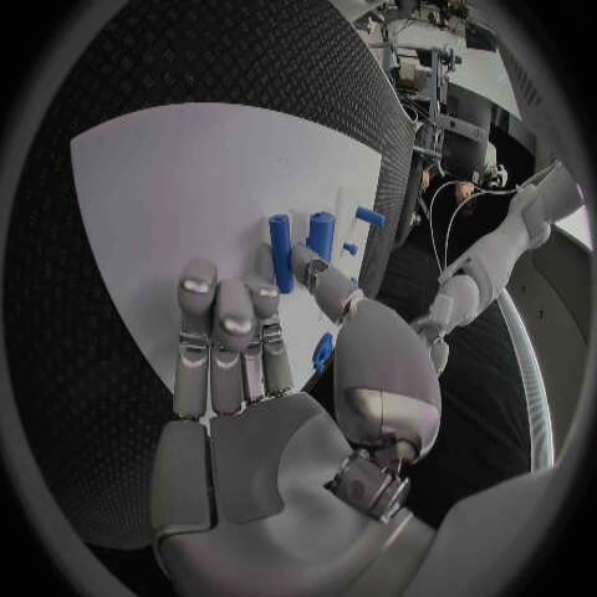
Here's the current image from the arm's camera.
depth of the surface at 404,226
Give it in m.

1.227 meters

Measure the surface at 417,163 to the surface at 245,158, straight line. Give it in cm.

154.7 centimeters

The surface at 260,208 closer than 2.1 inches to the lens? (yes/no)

no

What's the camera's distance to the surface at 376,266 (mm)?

532 millimeters

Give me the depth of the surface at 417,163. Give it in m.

0.956 meters

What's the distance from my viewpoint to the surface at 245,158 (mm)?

98 millimeters

